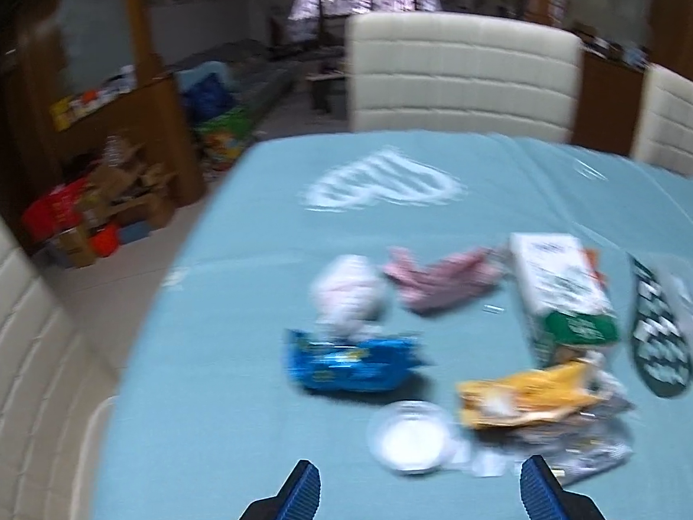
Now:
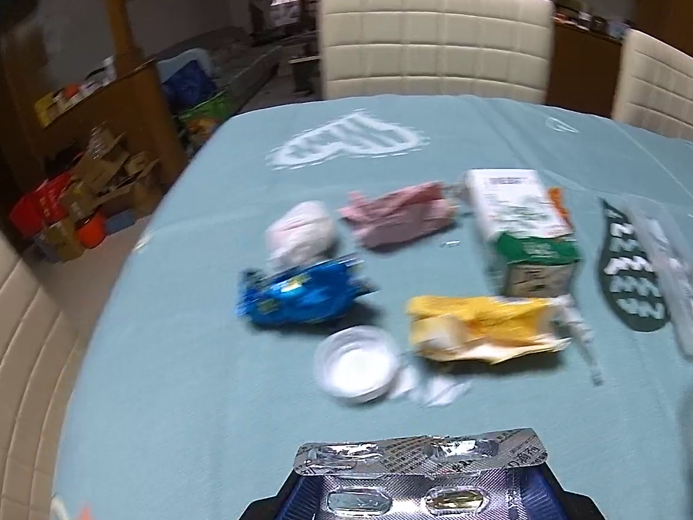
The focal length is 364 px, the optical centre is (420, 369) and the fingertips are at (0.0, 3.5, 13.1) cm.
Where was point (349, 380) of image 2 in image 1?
[405, 454]
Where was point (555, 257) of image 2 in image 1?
[598, 337]
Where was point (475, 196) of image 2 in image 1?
[520, 264]
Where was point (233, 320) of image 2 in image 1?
[282, 380]
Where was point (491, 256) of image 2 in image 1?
[537, 328]
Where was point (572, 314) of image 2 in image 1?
[606, 375]
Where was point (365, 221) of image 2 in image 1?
[412, 285]
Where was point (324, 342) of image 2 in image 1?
[378, 413]
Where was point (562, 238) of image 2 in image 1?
[603, 313]
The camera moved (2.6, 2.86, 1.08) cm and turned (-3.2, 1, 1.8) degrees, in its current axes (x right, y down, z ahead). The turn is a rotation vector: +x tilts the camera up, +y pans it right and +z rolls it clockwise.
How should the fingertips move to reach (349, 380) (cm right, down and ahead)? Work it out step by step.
Same point in image 1: (405, 454)
Lens distortion: small
With the camera's turn undone = (405, 454) rotated by (3.2, -1, -1.8) degrees = (401, 433)
Parallax in y = 433 - 380 = 53 px
Pixels from centre = 433 - 369 = 64 px
Depth = (focal length * move down - pixels from centre * move ahead) / parallax = (364 * 2.86 - 64 * 1.08) / 53 = (1041.04 - 69.12) / 53 = 971.92 / 53 = 18.3 cm
Right of the camera = (x - centre x) * depth / focal length = (349 - 420) * 18.3 / 364 = -3.6 cm
Down from the camera = (y - centre y) * depth / focal length = (380 - 369) * 18.3 / 364 = 0.6 cm
Offset = (right, down, depth) - fingertips = (-3.6, 0.6, 18.3) - (0.0, 3.5, 13.1) = (-3.6, -2.9, 5.2) cm
If I closed now, would that point be between the fingertips? no
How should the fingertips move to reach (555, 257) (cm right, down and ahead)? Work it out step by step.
Same point in image 1: (598, 337)
Lens distortion: too large to triangulate
Depth by eye ≈ 18.6 cm
Right of the camera ≈ 7.5 cm
Down from the camera ≈ -6.2 cm
Offset = (right, down, depth) - fingertips = (7.5, -6.2, 18.6) - (0.0, 3.5, 13.1) = (7.5, -9.7, 5.5) cm
If I closed now, would that point be between the fingertips? no
